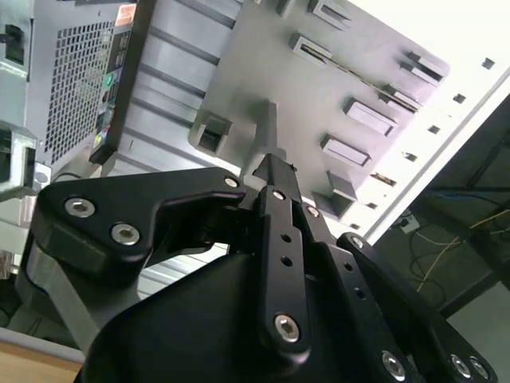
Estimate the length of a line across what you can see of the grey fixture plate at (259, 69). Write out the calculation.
Actual span: about 21.4 cm
Opposite edges: (223, 53), (401, 131)
Span in pixels = sqrt((401 - 223)^2 + (131 - 53)^2) = 194 px
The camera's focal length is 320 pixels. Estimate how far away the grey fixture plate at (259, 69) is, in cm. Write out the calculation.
Depth = focal length * actual span / span in pixels = 320 * 21.4 / 194 = 35.3 cm
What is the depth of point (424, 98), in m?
0.34
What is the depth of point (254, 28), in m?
0.31
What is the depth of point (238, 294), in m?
0.08
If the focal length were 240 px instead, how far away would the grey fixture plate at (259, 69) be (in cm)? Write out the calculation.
Depth = focal length * actual span / span in pixels = 240 * 21.4 / 194 = 26.5 cm
